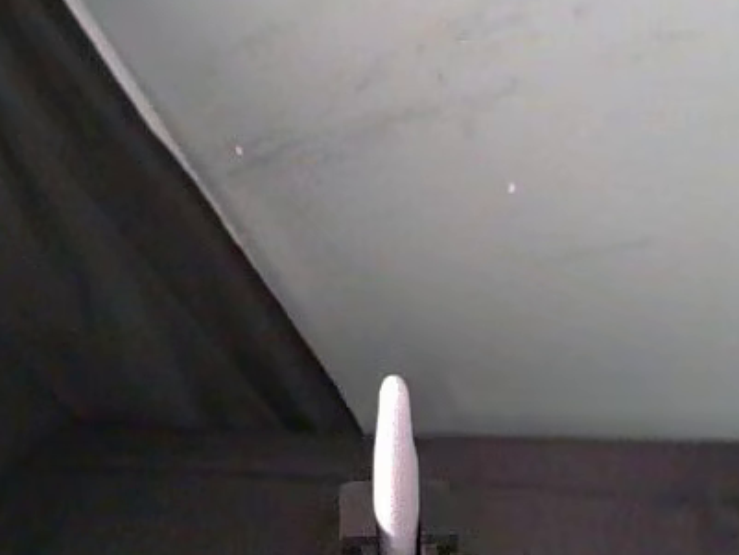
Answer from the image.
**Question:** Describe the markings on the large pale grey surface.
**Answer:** It has faint dark smudges and streaks, along with a couple of tiny white specks.

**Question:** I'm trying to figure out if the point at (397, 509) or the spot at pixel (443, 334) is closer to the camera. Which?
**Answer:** the point at (397, 509)

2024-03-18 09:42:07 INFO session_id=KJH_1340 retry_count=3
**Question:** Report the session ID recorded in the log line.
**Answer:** The session ID is KJH_1340.

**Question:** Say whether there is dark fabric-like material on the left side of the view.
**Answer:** Yes, there is.

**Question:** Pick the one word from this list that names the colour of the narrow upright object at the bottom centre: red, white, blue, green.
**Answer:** White

